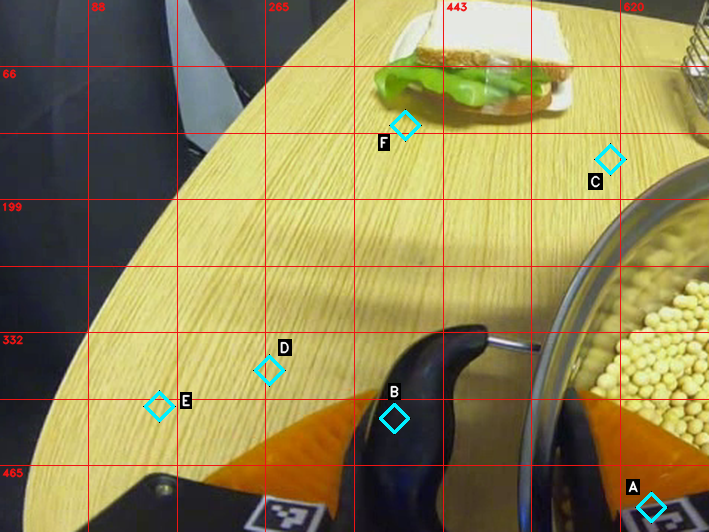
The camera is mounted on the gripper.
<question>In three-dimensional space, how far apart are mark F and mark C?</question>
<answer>about 139 mm</answer>
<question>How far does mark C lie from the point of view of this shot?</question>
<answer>about 258 mm</answer>
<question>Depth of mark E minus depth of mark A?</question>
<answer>about 136 mm</answer>
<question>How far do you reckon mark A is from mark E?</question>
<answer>about 199 mm</answer>
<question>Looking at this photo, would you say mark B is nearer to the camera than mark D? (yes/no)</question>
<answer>yes</answer>
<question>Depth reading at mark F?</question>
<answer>about 303 mm</answer>
